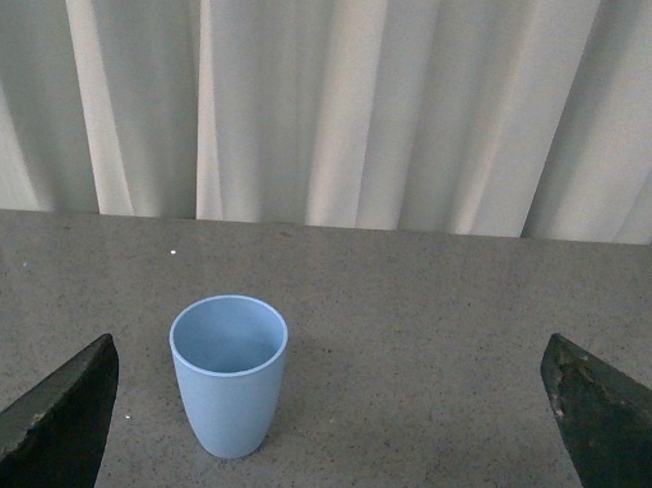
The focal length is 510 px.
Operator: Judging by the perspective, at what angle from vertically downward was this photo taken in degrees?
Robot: About 59°
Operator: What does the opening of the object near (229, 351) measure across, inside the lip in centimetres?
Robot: About 7.7 cm
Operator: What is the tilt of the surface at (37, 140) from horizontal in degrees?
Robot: About 84°
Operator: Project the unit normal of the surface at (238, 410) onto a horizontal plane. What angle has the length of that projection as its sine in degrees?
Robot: About 82°
